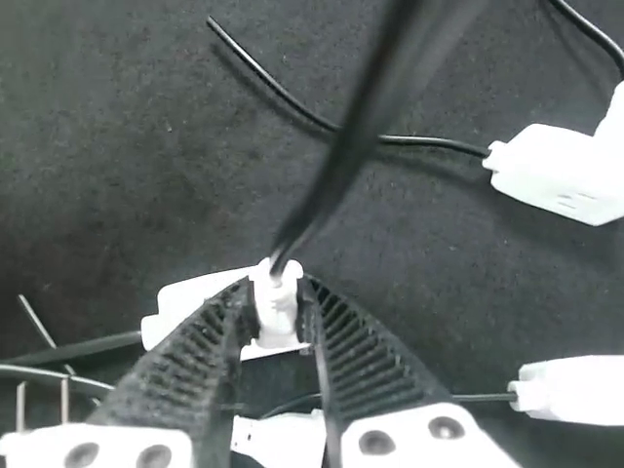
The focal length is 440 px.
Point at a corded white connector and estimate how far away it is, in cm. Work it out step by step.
Pixel: (572, 389)
Opposite edges: (565, 359), (565, 421)
Span in the image = 421 - 359 = 62 px
Real span ≈ 1.9 cm
Distance = focal length * real span / span in the image = 440 * 1.9 / 62 = 13.5 cm
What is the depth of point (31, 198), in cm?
16.7
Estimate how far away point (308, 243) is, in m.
0.168
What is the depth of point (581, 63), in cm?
19.7
